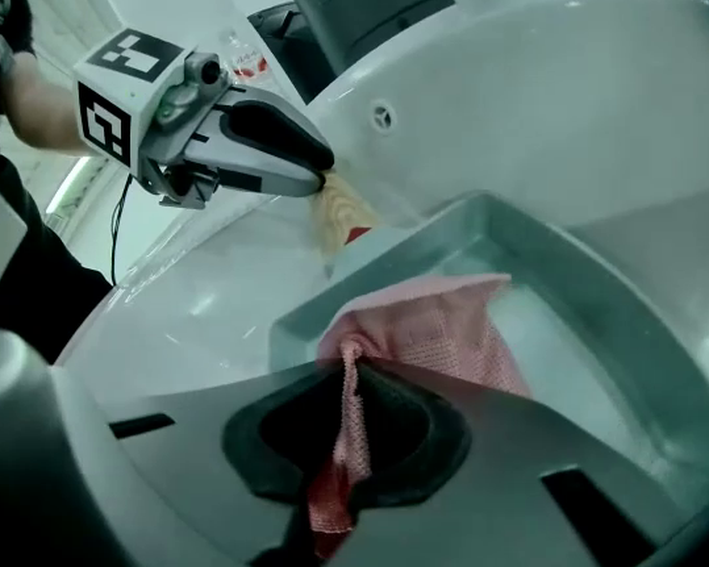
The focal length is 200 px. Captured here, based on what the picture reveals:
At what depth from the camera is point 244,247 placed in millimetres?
201

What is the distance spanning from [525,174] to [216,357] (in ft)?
0.950

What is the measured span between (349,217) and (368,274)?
4.3cm

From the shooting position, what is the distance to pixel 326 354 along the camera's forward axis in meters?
0.112

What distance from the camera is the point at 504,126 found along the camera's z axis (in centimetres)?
6.4

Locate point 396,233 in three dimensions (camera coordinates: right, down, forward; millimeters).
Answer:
(25, -29, 111)

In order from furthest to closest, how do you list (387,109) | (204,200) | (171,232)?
1. (171,232)
2. (204,200)
3. (387,109)

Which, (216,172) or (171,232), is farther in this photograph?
(171,232)

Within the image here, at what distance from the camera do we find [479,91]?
0.193ft

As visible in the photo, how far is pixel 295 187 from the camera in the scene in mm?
136

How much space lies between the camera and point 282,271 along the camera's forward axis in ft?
0.659

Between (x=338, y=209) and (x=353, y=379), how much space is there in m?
0.107

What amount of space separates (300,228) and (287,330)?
0.393 ft

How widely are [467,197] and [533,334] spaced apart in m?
0.083

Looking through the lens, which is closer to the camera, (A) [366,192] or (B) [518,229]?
(B) [518,229]

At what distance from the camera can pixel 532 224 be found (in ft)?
0.253

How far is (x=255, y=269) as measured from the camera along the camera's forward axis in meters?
0.201

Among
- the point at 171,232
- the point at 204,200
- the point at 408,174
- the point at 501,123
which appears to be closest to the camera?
the point at 501,123

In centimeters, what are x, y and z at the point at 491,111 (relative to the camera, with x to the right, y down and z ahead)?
(6.6, -8.0, 6.2)

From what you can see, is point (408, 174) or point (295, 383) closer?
point (295, 383)

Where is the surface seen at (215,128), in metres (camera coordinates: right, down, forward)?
(-0.099, -0.106, 0.097)

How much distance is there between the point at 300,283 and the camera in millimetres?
198

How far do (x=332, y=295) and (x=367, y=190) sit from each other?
12.0 centimetres
